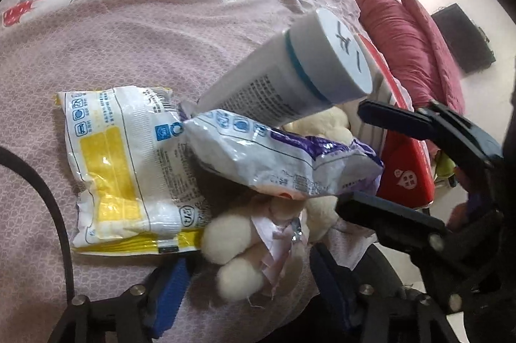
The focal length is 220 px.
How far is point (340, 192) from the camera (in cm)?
10.5
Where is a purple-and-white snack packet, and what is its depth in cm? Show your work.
Pixel: (285, 163)
Opposite edges: (272, 195), (287, 132)
Apparent size = sqrt((287 - 272)**2 + (195 - 132)**2) = 65 px
Physical size ~ 2.9 cm
Distance from the camera = focal length * physical size / apparent size = 220 * 2.9 / 65 = 9.8 cm
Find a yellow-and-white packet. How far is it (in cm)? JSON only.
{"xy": [121, 170], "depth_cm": 8.9}
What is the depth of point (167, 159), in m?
0.103
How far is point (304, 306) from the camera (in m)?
0.164
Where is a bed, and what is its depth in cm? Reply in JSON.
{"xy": [132, 28], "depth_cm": 11.2}
